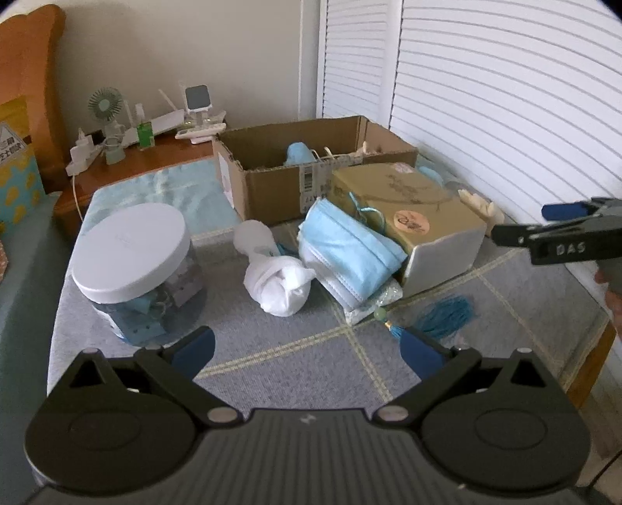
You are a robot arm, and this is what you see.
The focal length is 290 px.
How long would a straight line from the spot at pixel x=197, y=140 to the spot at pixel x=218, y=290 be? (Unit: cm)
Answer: 57.4 cm
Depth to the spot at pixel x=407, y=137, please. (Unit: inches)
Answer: 21.0 in
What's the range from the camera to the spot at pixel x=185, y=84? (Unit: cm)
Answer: 75.0 cm
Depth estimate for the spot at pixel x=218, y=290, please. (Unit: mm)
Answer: 242 mm
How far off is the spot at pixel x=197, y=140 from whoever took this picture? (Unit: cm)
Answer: 66.2 cm
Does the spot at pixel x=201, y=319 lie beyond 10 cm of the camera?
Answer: Yes
